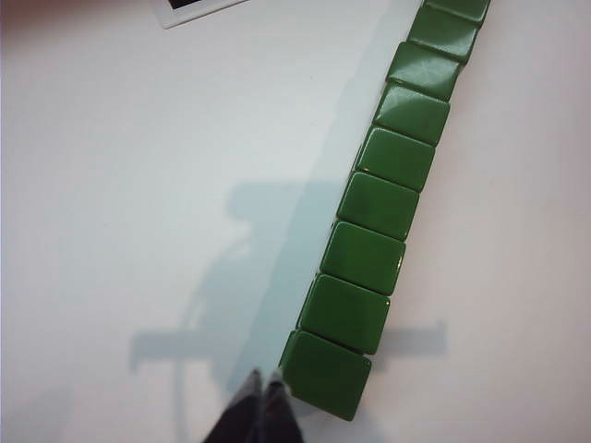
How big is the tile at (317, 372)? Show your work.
Real size ≈ 4.6 cm
Endpoints: (282, 357), (362, 391)
Size in pixels = sqrt((362 - 282)^2 + (391 - 357)^2) = 87 px
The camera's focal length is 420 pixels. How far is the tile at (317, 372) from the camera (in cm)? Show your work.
Depth = focal length * real size / size in pixels = 420 * 4.6 / 87 = 22.2 cm
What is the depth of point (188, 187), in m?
0.291
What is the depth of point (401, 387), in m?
0.263
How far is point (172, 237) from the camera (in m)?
0.280
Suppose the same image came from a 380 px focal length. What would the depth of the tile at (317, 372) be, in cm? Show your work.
Depth = focal length * real size / size in pixels = 380 * 4.6 / 87 = 20.1 cm
